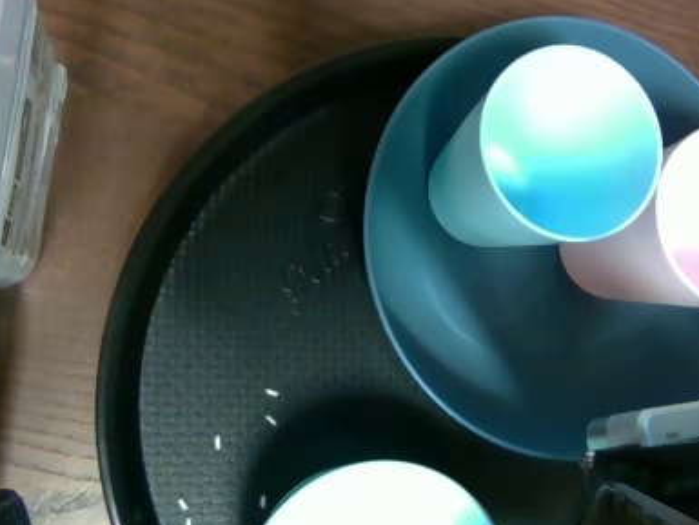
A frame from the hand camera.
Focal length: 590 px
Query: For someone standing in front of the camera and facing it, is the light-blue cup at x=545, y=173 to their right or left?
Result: left
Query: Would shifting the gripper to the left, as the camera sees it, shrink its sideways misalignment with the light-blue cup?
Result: no
